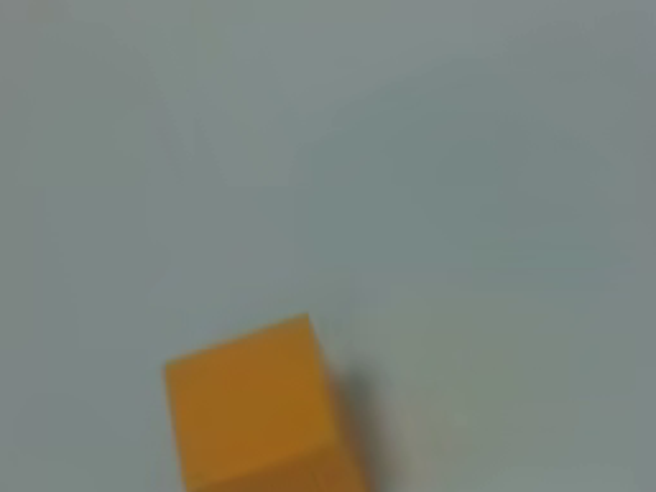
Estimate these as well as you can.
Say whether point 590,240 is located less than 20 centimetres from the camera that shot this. Nope.
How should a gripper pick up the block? Close the jaws gently on two opposite flat sides and lift it straight up.
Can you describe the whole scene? An orange block with flat sides rests on a pale greyish surface, partly cut off by the bottom edge of the photo. A soft dark shadow falls just to its right. The rest of the surface is empty, and the picture is rather blurry.
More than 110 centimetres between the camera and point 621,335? Nope.
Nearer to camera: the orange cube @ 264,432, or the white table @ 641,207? The orange cube.
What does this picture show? A plain orange block sits on a smooth, pale grey surface.
